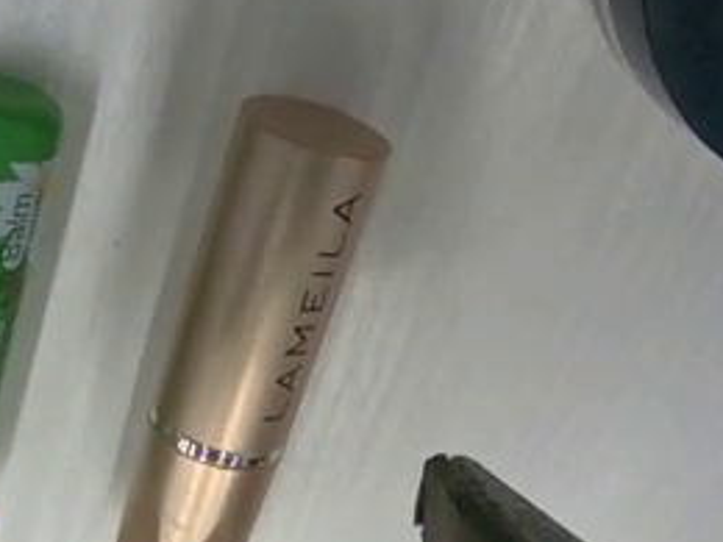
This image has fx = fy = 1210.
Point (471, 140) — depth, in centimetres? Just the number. 17.5
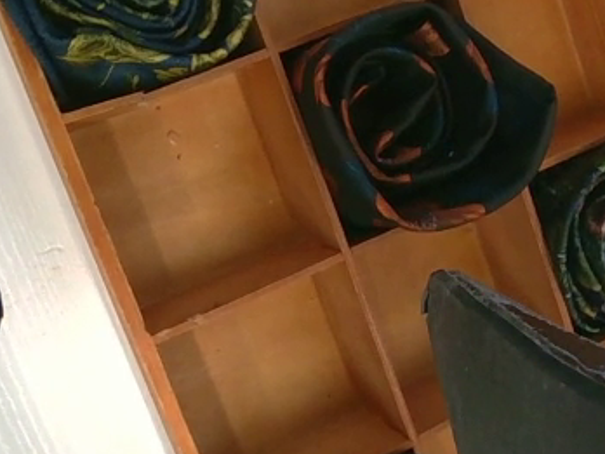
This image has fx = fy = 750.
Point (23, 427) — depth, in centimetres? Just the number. 30.4
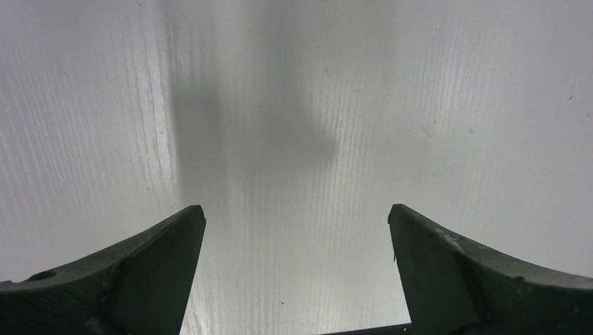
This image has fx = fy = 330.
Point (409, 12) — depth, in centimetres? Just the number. 17.1
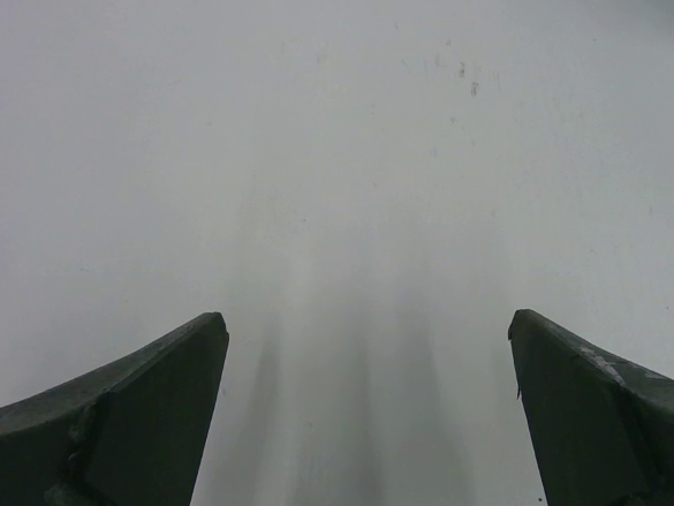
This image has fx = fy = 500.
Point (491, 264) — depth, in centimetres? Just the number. 22.2
